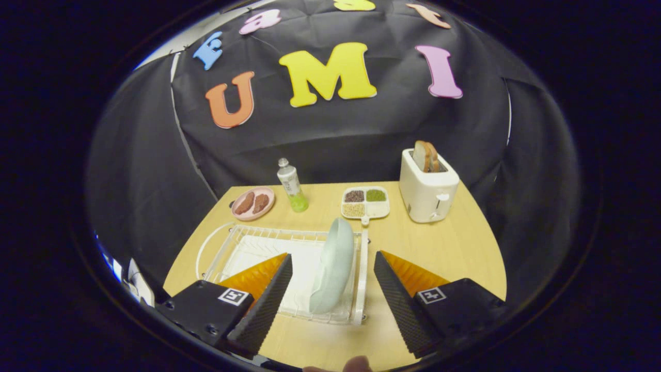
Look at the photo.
The camera sees the surface at <454, 230> at a depth of 402 millimetres.
From the camera's viewpoint, the farther of the surface at <279, 176> and the surface at <411, 135> is the surface at <411, 135>.
Looking through the camera, the surface at <237, 186> is about 842 millimetres away.
